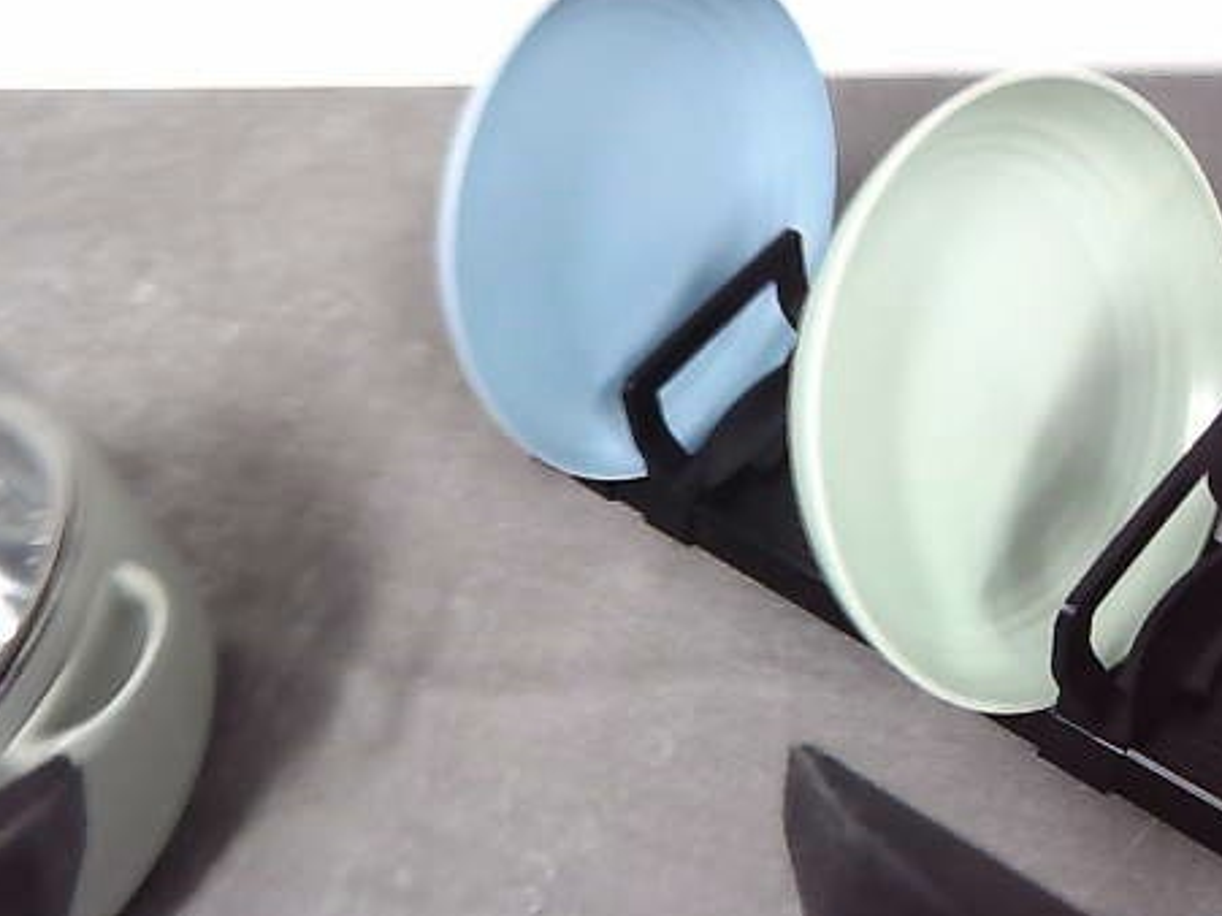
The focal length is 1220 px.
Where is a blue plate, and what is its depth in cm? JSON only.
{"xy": [648, 136], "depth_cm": 48.7}
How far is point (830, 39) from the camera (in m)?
0.67
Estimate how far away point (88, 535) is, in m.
0.42
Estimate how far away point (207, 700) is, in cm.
47.8
